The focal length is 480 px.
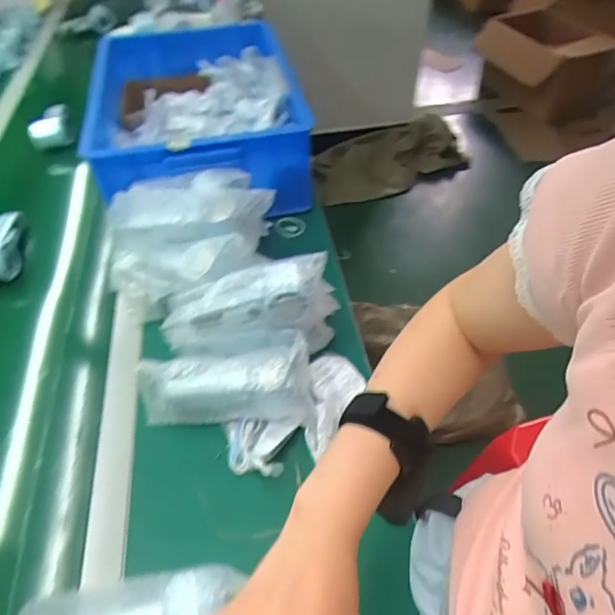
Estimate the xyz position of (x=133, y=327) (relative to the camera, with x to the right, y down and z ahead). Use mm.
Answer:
(-248, 28, 682)

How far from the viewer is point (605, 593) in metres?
0.174

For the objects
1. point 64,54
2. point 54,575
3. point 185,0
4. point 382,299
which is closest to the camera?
point 54,575

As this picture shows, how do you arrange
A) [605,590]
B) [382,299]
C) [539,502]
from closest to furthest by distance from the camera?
[605,590], [539,502], [382,299]

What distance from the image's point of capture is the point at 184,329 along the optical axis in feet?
1.906

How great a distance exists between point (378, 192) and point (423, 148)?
31.9 cm

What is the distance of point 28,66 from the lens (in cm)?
125.4

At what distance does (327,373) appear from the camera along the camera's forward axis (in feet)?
1.959

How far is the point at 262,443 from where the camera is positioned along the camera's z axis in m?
0.543

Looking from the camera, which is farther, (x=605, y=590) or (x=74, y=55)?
(x=74, y=55)

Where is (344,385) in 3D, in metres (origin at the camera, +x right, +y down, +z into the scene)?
(0.047, 0.098, 0.598)

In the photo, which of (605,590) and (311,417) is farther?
(311,417)

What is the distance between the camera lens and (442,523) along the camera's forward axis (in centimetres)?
44.2

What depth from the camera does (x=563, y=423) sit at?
0.203m

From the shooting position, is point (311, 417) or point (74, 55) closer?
point (311, 417)

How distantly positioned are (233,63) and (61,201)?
0.494m

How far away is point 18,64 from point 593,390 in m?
1.528

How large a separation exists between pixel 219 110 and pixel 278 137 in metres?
0.267

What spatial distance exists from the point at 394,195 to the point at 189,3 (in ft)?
3.778

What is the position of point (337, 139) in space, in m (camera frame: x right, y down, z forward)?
(0.151, -0.835, 2.369)

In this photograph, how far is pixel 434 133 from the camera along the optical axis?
2.224 metres

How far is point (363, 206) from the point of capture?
2.039 metres

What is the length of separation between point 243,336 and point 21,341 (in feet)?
1.734
